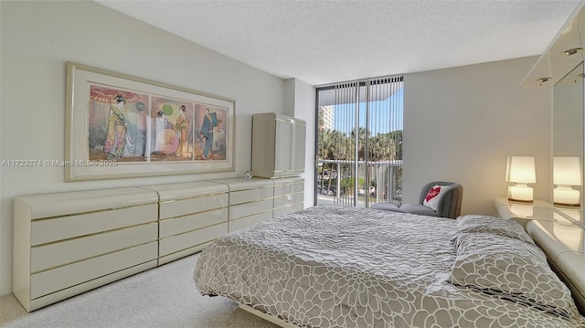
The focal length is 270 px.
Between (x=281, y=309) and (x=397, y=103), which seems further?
(x=397, y=103)

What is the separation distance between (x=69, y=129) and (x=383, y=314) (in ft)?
9.33

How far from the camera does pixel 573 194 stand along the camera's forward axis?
2068 mm

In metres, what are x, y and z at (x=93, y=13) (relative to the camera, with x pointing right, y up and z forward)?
(-1.87, 1.42, 2.51)

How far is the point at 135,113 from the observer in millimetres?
2855

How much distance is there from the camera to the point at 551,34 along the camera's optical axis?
2951mm

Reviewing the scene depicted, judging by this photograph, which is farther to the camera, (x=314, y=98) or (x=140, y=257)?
(x=314, y=98)

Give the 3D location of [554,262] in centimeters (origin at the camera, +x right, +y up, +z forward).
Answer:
(142, -53, 145)

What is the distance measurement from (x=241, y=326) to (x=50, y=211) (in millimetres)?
1624

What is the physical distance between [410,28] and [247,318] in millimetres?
3137

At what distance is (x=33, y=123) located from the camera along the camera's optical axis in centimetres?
219

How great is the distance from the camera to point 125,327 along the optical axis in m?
1.78

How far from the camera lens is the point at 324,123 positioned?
5520mm

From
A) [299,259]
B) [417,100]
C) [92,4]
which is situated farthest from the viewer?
[417,100]

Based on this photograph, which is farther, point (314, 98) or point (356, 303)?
point (314, 98)

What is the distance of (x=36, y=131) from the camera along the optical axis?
87.0 inches

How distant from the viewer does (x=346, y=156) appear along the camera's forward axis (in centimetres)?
518

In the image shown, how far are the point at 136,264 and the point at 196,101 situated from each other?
2.00 m

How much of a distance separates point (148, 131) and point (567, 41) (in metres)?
3.81

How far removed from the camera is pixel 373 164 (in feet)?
16.1

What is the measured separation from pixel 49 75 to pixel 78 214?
1.22m

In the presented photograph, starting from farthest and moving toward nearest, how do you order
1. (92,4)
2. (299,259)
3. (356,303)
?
(92,4) → (299,259) → (356,303)

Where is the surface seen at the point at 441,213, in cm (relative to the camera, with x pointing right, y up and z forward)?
(189, -63, 340)
